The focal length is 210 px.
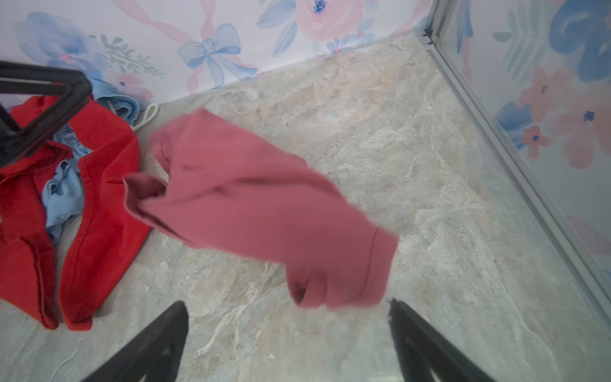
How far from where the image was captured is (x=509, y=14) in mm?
342

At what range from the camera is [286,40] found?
492 mm

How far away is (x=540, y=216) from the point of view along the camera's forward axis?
0.951ft

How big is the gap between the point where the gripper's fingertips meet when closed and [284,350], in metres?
0.237

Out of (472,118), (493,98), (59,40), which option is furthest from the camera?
(59,40)

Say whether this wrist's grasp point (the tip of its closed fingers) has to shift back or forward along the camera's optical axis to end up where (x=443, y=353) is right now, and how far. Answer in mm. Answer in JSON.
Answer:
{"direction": "back", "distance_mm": 31}

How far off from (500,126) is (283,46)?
46.5cm

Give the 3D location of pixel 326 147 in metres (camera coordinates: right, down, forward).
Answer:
(0.066, -0.074, 0.395)

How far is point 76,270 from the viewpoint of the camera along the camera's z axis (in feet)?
1.108

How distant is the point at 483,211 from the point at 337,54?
0.406 metres

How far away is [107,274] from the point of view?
0.364 metres

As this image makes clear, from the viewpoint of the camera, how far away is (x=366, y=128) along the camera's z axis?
39.4cm

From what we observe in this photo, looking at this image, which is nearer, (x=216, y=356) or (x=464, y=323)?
(x=464, y=323)

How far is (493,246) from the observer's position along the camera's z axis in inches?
11.00

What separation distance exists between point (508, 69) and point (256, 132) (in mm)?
453

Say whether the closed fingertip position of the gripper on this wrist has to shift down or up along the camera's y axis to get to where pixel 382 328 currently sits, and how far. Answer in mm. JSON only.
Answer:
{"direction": "down", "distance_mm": 112}

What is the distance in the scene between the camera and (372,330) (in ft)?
0.886

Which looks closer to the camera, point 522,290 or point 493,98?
point 522,290

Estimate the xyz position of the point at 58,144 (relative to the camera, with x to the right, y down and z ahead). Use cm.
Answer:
(-51.1, -9.6, 47.1)

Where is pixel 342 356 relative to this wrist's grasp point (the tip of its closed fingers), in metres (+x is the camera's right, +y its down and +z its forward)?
(0.066, 0.142, 0.172)

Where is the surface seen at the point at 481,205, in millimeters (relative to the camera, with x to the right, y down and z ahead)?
(270, 20, 302)

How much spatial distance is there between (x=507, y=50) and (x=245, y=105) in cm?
48.3

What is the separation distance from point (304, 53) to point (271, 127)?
0.707 feet

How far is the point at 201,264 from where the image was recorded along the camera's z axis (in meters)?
0.352

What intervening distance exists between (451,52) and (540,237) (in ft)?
1.328

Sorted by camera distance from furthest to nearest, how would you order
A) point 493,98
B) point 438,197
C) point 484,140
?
point 493,98 > point 484,140 > point 438,197

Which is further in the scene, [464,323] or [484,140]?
[484,140]
